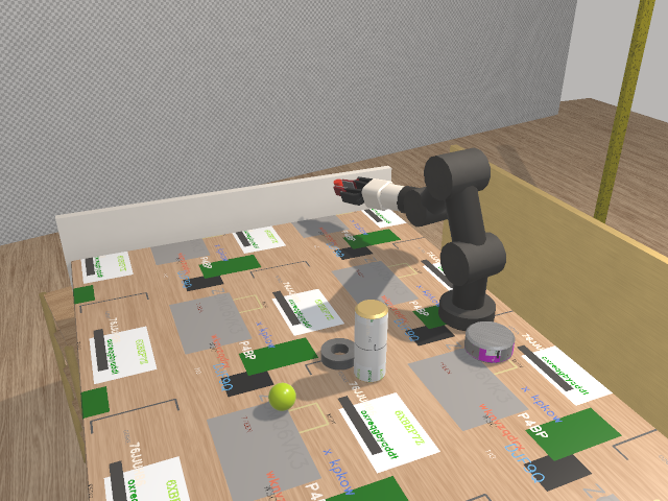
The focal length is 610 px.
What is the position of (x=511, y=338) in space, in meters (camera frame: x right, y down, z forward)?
(0.309, 0.153, 1.063)

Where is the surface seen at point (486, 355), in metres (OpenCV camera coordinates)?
(0.262, 0.179, 1.048)

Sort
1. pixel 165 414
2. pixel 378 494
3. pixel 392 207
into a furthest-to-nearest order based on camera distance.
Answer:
1. pixel 392 207
2. pixel 165 414
3. pixel 378 494

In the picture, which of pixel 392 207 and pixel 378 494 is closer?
pixel 378 494

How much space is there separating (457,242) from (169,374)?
0.548 m

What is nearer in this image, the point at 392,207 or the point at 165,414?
the point at 165,414

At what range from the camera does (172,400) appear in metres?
0.980

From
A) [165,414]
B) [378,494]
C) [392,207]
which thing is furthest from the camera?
[392,207]

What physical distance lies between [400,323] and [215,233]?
55.7 cm

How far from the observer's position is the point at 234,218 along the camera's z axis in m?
1.497

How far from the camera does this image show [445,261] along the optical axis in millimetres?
1128

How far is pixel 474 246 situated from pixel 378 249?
371 mm

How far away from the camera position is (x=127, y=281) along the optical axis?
1.308m

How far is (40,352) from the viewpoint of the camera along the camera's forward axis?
2.595 meters

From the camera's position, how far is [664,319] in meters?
1.113

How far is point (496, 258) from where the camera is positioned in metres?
1.100

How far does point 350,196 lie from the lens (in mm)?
1434

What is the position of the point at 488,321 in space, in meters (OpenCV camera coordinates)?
(0.280, 0.129, 1.108)

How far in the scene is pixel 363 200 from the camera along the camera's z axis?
142.5 centimetres

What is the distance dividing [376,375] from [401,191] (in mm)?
480

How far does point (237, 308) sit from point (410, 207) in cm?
42.2

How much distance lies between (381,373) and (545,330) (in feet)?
1.960
